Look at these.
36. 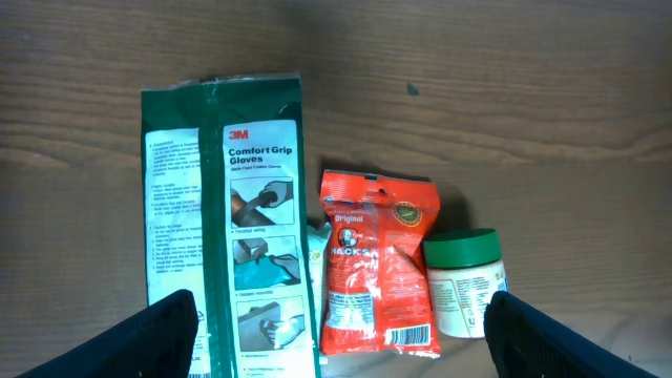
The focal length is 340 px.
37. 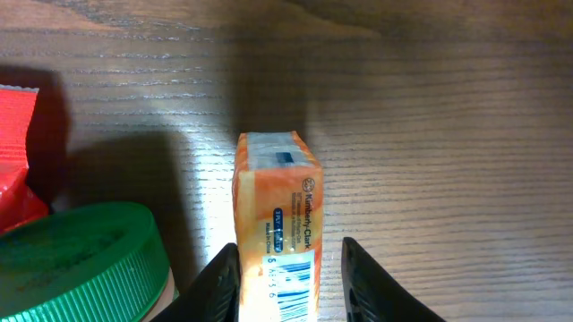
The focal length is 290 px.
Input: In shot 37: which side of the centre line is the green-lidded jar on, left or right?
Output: left
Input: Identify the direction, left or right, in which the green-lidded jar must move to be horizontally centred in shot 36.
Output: left
